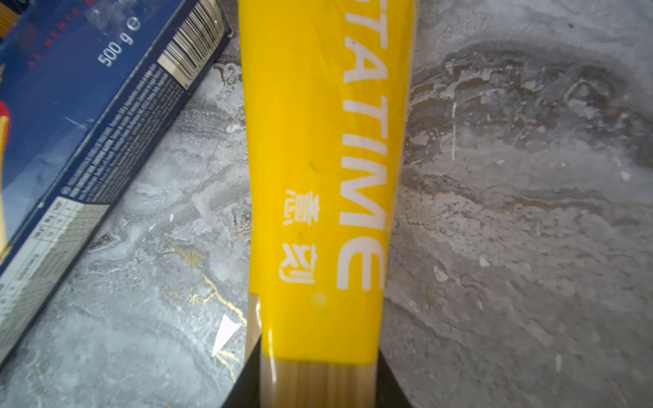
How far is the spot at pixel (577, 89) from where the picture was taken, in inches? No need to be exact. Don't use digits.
five inches

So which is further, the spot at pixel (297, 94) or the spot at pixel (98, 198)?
the spot at pixel (98, 198)

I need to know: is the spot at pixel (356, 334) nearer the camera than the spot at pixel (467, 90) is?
yes

